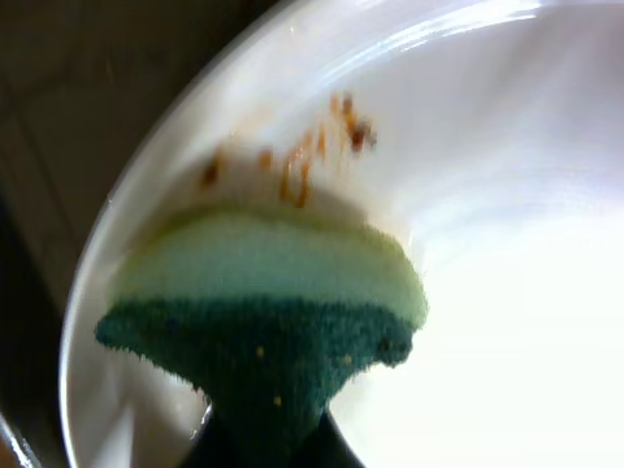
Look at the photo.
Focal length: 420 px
Quick one: depth of the spot at (116, 397), in m? A rough figure will do. Tell me briefly.
Answer:
About 0.10 m.
Work out how far the spot at (518, 50) is from the spot at (24, 102). Give it in m. A rough figure will do. Tell me briefly.
Answer:
Roughly 0.09 m in a straight line.
How far into the scene is the spot at (518, 50), counting from the camera, in m? A rough figure will do. Tell me briefly.
Answer:
0.08 m.
